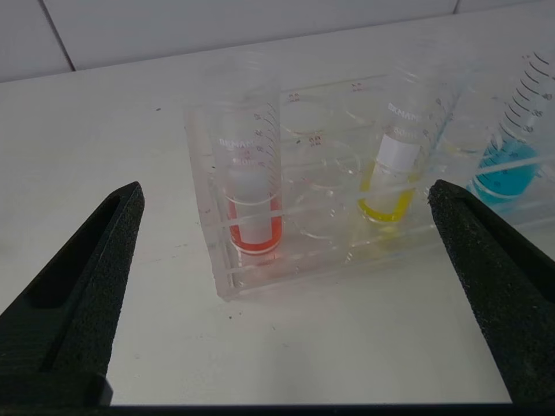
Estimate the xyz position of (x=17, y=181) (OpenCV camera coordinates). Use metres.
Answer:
(-0.196, -0.020, 0.269)

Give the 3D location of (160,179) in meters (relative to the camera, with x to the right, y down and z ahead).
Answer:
(-0.087, -0.021, 0.274)

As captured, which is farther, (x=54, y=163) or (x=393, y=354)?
(x=54, y=163)

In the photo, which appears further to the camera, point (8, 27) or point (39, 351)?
point (8, 27)

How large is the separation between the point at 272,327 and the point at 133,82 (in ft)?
0.86

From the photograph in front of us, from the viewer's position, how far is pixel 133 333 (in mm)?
205

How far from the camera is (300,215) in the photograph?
0.25m

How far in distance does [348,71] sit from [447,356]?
0.26 meters

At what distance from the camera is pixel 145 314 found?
0.695ft

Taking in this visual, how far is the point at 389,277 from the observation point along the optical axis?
22.9 centimetres

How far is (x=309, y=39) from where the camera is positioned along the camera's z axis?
1.270 ft

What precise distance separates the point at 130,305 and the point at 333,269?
12.4 centimetres

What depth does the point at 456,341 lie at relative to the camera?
8.17 inches

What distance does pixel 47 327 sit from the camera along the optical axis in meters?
0.07

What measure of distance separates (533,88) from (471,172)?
10.3cm

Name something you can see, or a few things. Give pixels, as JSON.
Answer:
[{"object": "clear rack", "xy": [239, 277]}]

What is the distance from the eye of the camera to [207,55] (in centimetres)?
36.6

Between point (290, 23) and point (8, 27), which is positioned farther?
point (290, 23)
